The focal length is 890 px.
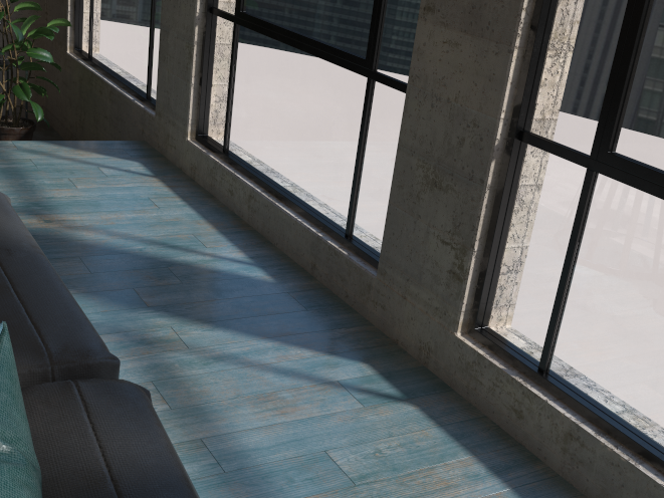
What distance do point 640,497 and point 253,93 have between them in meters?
2.51

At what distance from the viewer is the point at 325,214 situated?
3505mm

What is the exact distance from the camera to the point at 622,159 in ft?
7.24

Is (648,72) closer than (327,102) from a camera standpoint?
Yes

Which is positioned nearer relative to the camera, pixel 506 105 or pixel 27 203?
pixel 506 105

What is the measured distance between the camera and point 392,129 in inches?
121

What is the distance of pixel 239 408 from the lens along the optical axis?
2494 mm

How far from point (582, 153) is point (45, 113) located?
5448 mm

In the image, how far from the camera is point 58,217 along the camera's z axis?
3722 mm

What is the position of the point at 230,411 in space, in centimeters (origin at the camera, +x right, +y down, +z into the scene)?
(-28, 45, 247)

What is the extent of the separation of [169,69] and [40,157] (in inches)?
30.7

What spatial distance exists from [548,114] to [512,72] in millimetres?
156

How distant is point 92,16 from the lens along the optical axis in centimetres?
594

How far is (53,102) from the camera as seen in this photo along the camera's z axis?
668 cm

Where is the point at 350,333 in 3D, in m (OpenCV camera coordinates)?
(0.06, 0.29, 3.04)

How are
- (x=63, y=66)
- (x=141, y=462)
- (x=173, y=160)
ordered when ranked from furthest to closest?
1. (x=63, y=66)
2. (x=173, y=160)
3. (x=141, y=462)

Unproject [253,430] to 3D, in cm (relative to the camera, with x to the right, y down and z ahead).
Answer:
(-21, 49, 240)

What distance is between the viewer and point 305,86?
3574 mm

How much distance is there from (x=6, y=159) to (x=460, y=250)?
2622 mm

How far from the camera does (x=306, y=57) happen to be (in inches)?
140

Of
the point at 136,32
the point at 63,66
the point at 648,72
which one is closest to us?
the point at 648,72

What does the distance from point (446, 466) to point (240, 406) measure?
60 cm

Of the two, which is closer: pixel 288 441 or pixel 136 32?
pixel 288 441
